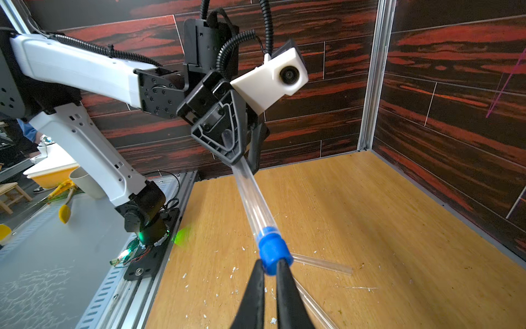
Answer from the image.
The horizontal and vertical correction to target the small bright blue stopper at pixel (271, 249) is 0.2 centimeters to the right and 0.7 centimeters up.
